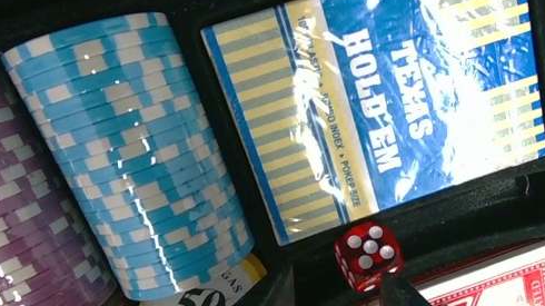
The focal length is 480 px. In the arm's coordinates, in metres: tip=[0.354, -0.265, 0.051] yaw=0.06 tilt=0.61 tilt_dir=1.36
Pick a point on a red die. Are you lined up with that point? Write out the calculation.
Red die: at (367, 249)
Spot straight below the gripper: (326, 264)
Gap right in the picture ~ 0.012 m
Gap up in the picture ~ 0.006 m
Picture right, in the arm's axes = (cos(yaw), sin(yaw)) = (cos(0.06), sin(0.06)) = (0.998, 0.060)
Picture up, in the arm's axes = (-sin(yaw), cos(yaw)) = (-0.060, 0.998)
Move = gap right * picture right + gap up * picture up = 0.012 * (0.998, 0.060) + 0.006 * (-0.060, 0.998) = (0.012, 0.007) m
New position = tip + move = (0.354, -0.265) + (0.012, 0.007) = (0.366, -0.258) m
Length of the move = sqrt(0.012**2 + 0.007**2) = 0.014 m
Lined up (within 0.02 m)? 0.014 < 0.02, so yes
